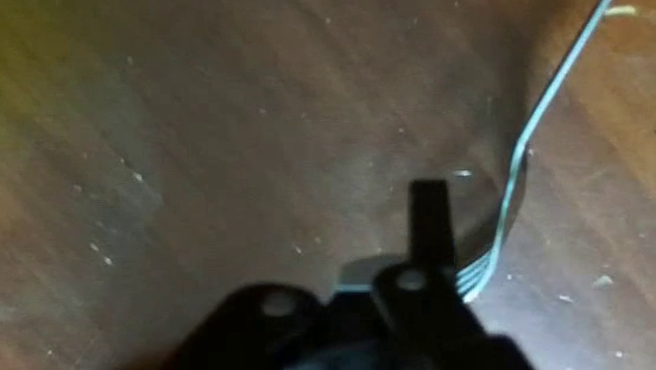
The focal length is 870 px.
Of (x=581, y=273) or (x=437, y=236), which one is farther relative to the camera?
(x=581, y=273)

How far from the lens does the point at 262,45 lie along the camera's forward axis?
0.221 m

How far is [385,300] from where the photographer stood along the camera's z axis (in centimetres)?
12.1

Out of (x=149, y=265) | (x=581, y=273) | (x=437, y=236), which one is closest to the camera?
(x=437, y=236)

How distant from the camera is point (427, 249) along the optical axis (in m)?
0.138

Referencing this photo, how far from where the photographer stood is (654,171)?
218 mm

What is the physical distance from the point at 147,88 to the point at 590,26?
11.5cm

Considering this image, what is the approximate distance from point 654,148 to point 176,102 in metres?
0.125

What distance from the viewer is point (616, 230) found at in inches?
9.01

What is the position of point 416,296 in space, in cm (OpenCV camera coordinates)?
(1.2, 1.5, 12.1)

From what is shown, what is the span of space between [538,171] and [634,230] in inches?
1.22

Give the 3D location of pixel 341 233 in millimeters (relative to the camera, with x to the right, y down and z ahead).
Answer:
(4, 14, 247)

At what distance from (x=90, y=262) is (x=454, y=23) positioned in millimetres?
134

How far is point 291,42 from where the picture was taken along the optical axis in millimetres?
219

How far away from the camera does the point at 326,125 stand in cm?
22.9

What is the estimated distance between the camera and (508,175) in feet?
0.743

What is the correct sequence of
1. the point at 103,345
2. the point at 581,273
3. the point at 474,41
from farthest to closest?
the point at 103,345 → the point at 581,273 → the point at 474,41

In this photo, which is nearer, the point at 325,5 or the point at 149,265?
the point at 325,5

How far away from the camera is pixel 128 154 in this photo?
24.6cm

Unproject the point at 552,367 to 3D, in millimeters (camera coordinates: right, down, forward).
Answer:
(67, 54, 258)

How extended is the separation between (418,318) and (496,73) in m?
0.111
